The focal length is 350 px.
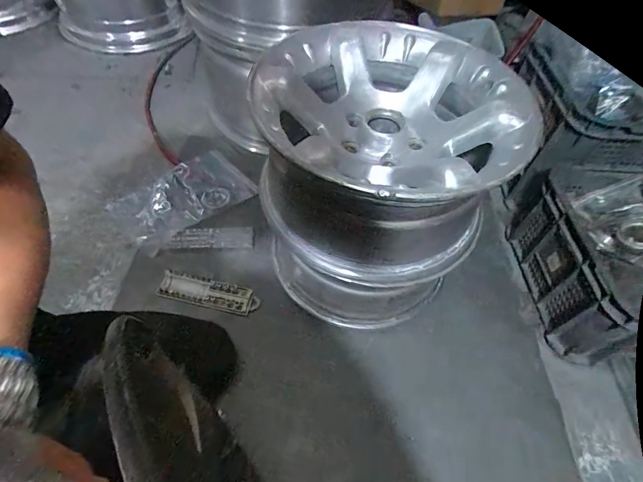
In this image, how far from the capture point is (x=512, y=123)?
1.567 feet

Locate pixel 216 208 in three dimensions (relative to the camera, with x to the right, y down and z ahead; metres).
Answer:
(-0.249, -0.078, 0.830)

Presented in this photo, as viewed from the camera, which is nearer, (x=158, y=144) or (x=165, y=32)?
(x=158, y=144)

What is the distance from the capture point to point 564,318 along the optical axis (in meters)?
0.660

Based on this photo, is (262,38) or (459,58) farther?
(262,38)

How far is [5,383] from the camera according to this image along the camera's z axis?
0.193 m

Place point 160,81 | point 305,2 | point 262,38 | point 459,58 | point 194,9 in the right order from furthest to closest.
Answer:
point 160,81 > point 194,9 > point 262,38 > point 305,2 > point 459,58

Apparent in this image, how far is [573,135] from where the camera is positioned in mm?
715

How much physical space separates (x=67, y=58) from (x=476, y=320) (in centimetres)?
149.0

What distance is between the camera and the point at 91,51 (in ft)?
3.849

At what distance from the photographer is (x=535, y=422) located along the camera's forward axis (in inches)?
24.59

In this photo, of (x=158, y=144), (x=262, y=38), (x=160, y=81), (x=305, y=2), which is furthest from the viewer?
(x=160, y=81)

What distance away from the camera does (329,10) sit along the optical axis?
585 millimetres

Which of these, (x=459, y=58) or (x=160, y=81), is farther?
(x=160, y=81)

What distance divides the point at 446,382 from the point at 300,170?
508mm

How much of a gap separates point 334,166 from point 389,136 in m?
0.156

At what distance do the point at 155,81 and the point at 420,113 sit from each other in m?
0.948

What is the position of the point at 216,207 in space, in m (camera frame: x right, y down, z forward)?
(-0.252, -0.081, 0.834)

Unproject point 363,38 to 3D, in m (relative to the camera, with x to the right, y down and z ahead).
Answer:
(0.079, -0.380, 0.653)

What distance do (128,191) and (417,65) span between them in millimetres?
718

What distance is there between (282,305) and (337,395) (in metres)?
0.201

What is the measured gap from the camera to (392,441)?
581mm

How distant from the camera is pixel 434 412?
0.629 m
